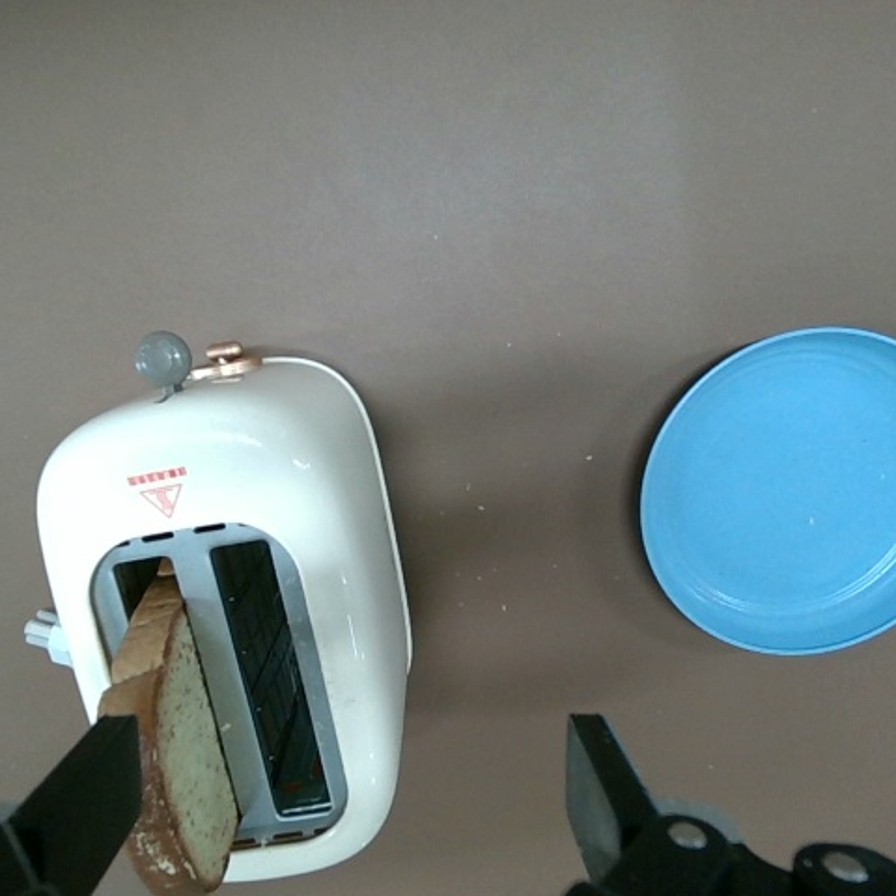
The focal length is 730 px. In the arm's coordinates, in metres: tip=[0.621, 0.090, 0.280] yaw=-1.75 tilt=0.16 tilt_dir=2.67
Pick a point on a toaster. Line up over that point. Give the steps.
Toaster: at (322, 542)
Going straight down, the gripper lands at: (406, 446)
Gap right in the picture ≈ -0.027 m
Gap up in the picture ≈ -0.003 m
Picture right, in the arm's axes = (cos(yaw), sin(yaw)) = (cos(-1.75), sin(-1.75)) = (-0.178, -0.984)
Picture up, in the arm's axes = (-sin(yaw), cos(yaw)) = (0.984, -0.178)
Move = gap right * picture right + gap up * picture up = -0.027 * (-0.178, -0.984) + (-0.003) * (0.984, -0.178) = (0.002, 0.027) m
New position = tip + move = (0.621, 0.090) + (0.002, 0.027) = (0.623, 0.117) m
Distance to move = sqrt(0.002^2 + 0.027^2) = 0.027 m
Lined up already (within 0.02 m)? 0.027 >= 0.02, so no
